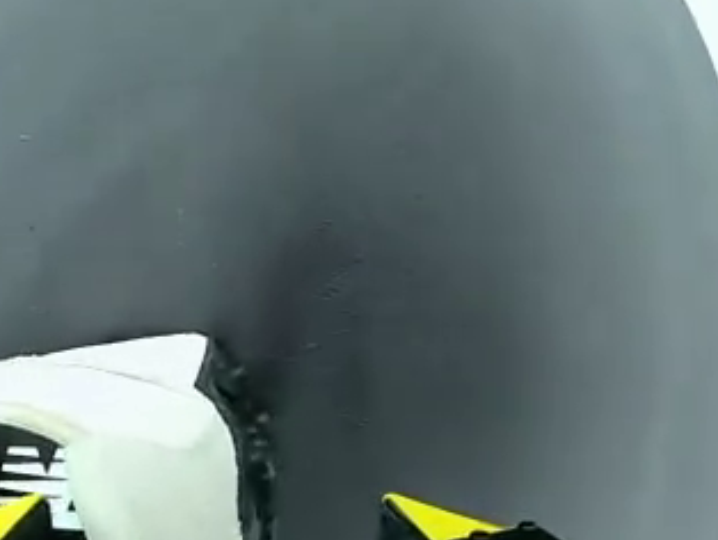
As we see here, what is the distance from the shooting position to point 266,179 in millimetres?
188

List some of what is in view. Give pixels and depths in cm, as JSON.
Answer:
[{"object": "black counter", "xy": [405, 104], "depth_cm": 20.5}, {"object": "white sneaker", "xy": [145, 493], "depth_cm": 7.8}]

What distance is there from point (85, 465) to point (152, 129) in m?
0.15

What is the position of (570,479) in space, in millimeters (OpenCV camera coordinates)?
(107, 92, 200)

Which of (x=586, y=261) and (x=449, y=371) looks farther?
(x=586, y=261)

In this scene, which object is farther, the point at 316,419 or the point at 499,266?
the point at 499,266

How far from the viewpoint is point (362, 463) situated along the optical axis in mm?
181

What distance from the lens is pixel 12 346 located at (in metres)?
0.16

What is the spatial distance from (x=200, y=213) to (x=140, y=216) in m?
0.02

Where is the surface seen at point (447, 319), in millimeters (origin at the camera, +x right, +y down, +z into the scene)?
(36, 19, 195)

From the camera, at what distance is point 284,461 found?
0.575 feet

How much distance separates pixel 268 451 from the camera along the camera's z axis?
173mm

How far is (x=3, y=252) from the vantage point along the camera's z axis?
16.2 centimetres

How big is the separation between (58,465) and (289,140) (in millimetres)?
150

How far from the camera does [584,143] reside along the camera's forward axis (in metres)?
0.22

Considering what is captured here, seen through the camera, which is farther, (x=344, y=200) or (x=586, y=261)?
(x=586, y=261)

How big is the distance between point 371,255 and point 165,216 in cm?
8.3

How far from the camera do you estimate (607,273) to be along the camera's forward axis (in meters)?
0.22
